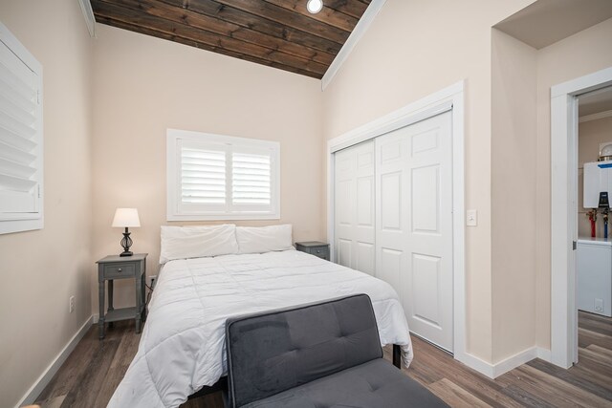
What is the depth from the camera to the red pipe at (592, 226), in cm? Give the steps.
Edge pixels: (592, 218), (594, 238)
Physical size across the line of sight ≈ 26.8 cm
Size in the image = √((594 − 592)² + (238 − 218)²) = 20 px
Focal length ≈ 270 px
Depth = focal length × physical size / size in the image = 270 × 26.8 / 20 = 361.8 cm
